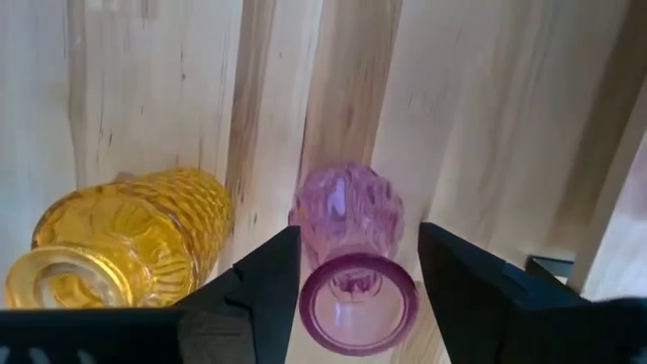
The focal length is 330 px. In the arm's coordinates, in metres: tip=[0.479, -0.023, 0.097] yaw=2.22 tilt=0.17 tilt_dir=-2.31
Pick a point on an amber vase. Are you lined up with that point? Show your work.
Amber vase: at (127, 238)
Where the gripper would land: (361, 237)
Offset right in the image ≈ -0.090 m
Offset up in the image ≈ -0.007 m
Image right, in the arm's axes = (cos(yaw), sin(yaw)) = (cos(2.22), sin(2.22)) = (-0.605, 0.797)
Image up, in the arm's axes = (-sin(yaw), cos(yaw)) = (-0.797, -0.605)
Move = offset right × image right + offset up × image up = -0.090 × (-0.605, 0.797) + (-0.007) × (-0.797, -0.605) = (0.060, -0.067) m
New position = tip + move = (0.479, -0.023) + (0.060, -0.067) = (0.539, -0.090) m
Length of the move = √(0.060² + (-0.067)²) = 0.090 m
Lined up (within 0.02 m)? 0.090 ≥ 0.02, so no
